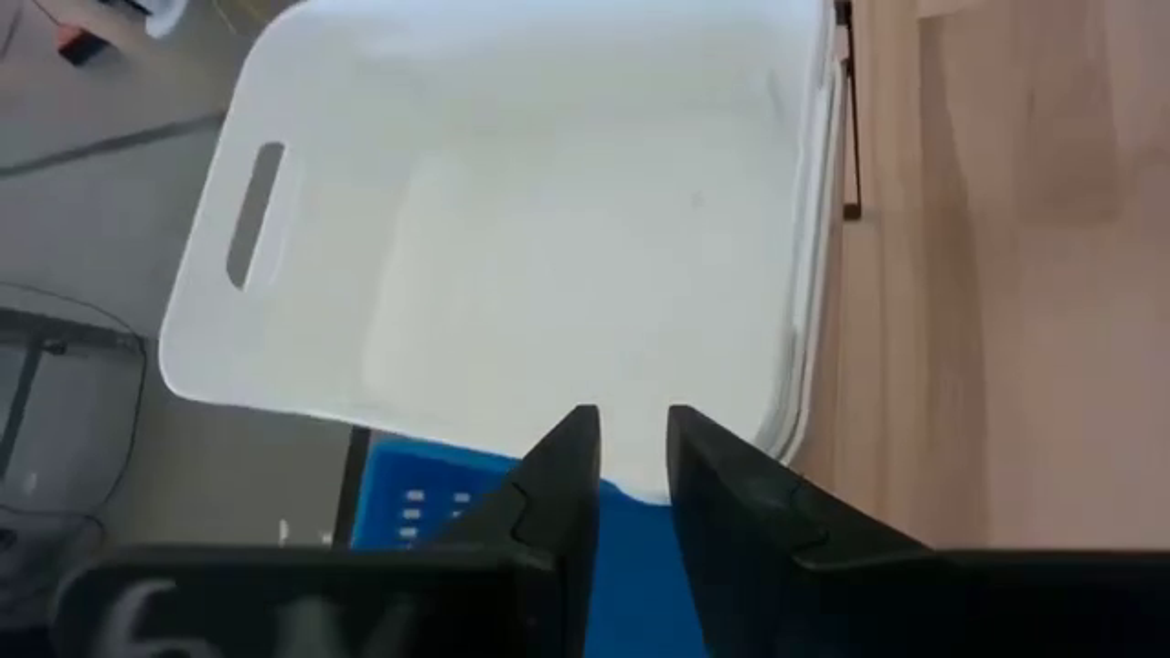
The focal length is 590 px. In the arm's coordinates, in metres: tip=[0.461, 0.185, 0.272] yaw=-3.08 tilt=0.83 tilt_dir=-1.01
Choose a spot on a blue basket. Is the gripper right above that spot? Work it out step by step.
Blue basket: pixel (428, 477)
Spot straight below the gripper: (827, 512)
Offset right in the picture ~ -0.109 m
Offset up in the picture ~ 0.005 m
Picture right, in the arm's axes = (cos(yaw), sin(yaw)) = (cos(-3.08), sin(-3.08)) = (-0.998, -0.062)
Picture up, in the arm's axes = (-sin(yaw), cos(yaw)) = (0.062, -0.998)
Move = offset right * picture right + offset up * picture up = -0.109 * (-0.998, -0.062) + 0.005 * (0.062, -0.998) = (0.109, 0.002) m
Target = tip + move = (0.461, 0.185) + (0.109, 0.002) = (0.570, 0.187) m
Distance to move = sqrt(0.109**2 + 0.002**2) = 0.109 m
Lined up (within 0.02 m)? 0.109 >= 0.02, so no
